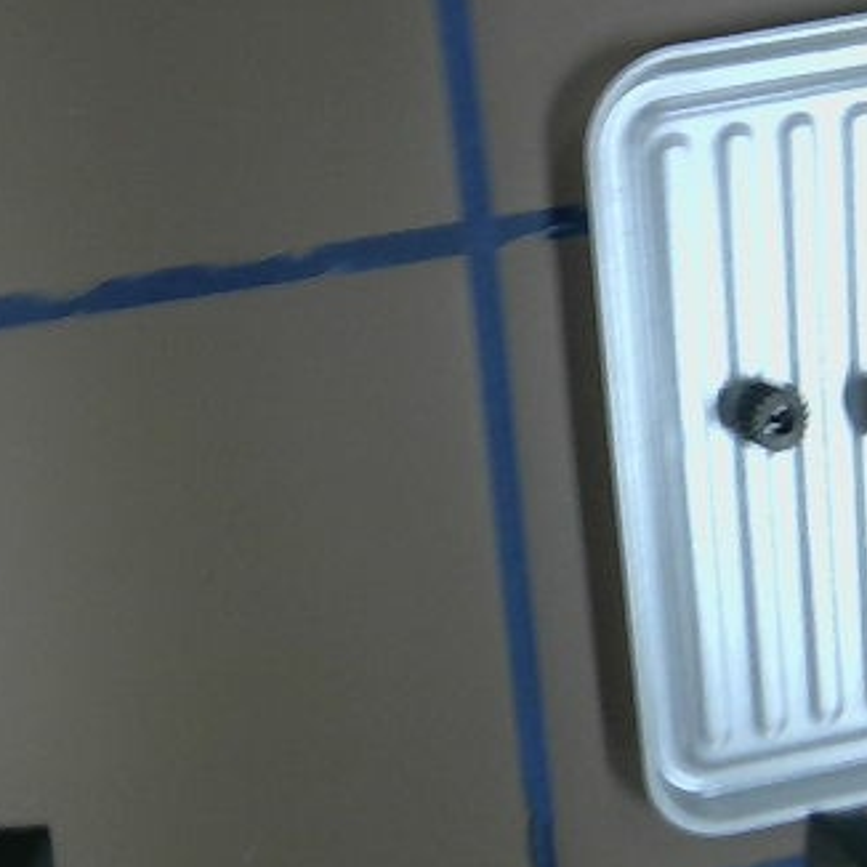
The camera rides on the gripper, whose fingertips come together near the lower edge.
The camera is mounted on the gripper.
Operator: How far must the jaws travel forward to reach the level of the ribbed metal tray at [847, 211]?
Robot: 238 millimeters
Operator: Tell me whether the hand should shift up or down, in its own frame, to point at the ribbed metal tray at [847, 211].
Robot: up
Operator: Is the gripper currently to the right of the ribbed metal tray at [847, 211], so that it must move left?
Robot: no
